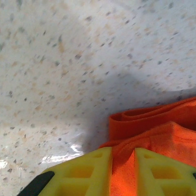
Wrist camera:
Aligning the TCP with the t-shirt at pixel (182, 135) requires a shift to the right.
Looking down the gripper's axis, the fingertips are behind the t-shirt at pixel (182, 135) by 3 cm.
